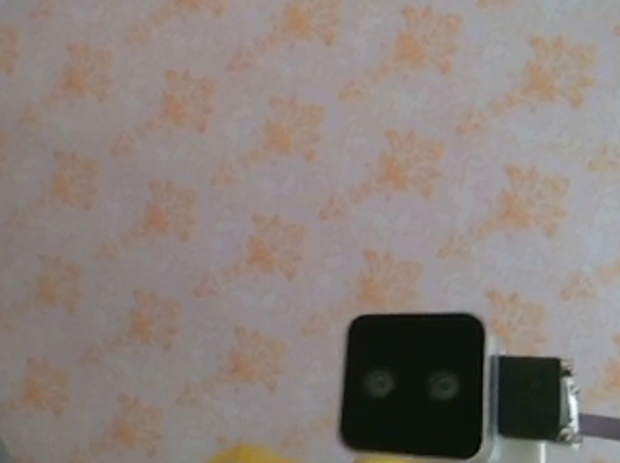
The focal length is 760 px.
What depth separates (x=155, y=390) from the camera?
2.094 ft

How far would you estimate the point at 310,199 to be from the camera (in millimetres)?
610

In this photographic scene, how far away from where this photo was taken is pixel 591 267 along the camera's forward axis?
575 millimetres

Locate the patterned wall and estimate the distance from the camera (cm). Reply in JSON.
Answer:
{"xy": [367, 70], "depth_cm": 59.9}

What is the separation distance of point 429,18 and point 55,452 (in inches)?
19.05

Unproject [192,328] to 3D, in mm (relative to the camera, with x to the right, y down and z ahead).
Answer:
(-99, 82, 630)

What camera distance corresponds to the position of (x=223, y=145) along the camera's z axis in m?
0.62

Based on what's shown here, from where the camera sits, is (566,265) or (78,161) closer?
(566,265)

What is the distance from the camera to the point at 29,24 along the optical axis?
25.51 inches

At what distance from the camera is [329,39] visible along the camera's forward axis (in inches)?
23.74

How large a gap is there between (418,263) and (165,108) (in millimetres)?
241

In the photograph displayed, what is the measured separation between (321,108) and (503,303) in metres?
0.20

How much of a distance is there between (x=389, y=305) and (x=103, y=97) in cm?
29.6

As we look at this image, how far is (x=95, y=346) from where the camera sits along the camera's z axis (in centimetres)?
64.7

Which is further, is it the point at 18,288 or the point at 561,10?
the point at 18,288

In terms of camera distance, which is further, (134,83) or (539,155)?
(134,83)

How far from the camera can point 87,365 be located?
2.127 feet

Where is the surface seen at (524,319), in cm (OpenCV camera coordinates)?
(15.5, 6.5, 58.4)
